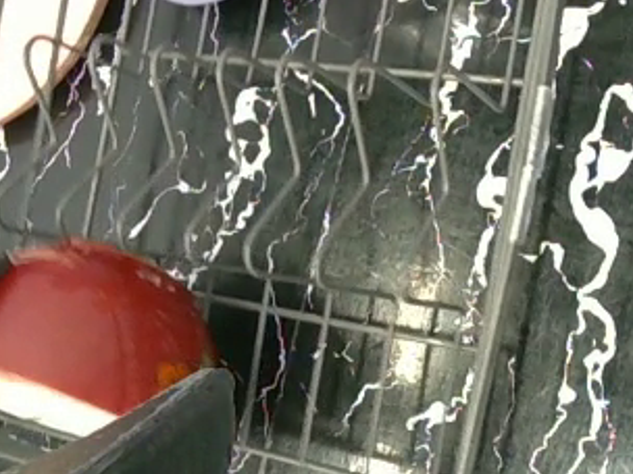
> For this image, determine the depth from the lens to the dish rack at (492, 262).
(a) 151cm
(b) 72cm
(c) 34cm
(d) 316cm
(c)
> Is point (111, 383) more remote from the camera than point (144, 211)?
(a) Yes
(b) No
(b)
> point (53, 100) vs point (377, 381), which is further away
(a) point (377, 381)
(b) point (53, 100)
(b)
